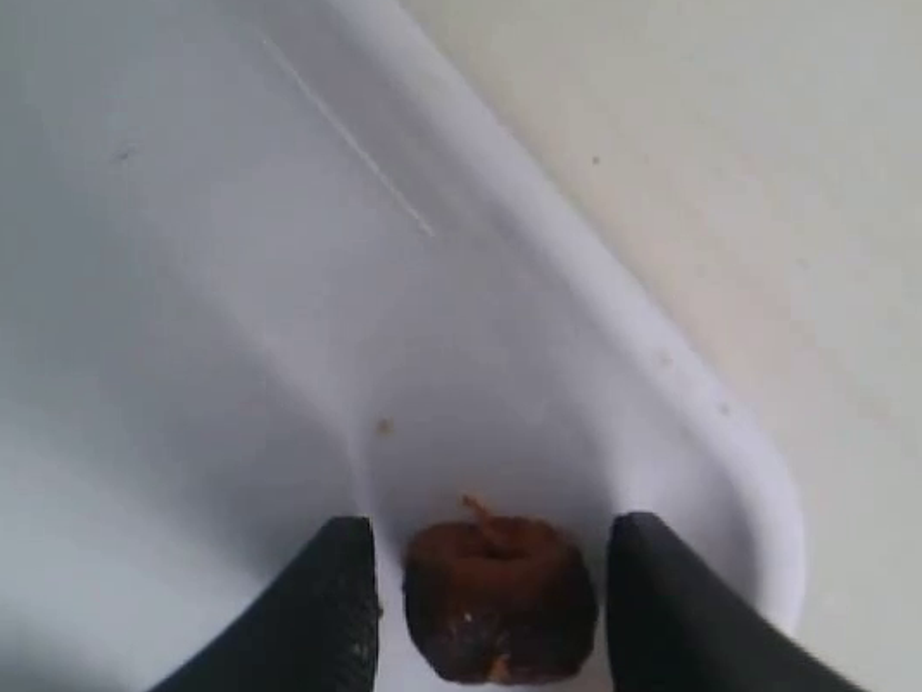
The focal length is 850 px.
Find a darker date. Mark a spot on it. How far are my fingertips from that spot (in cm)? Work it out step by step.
Where the fingertips would meet: at (496, 579), depth ≈ 12.0 cm
Darker date: at (503, 603), depth ≈ 10.9 cm
Ahead = object depth - fingertip depth = 10.9 - 12.0 = -1.1 cm
Right of the fingertips ≈ 0.1 cm
Down from the fingertips ≈ 0.0 cm
Straight-line distance = √(ahead² + right² + down²) = √((-1.1)² + 0.1² + 0.0²) = 1.1 cm
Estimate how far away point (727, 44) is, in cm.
13.0
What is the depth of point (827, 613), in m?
0.139
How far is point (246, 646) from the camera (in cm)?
8.3
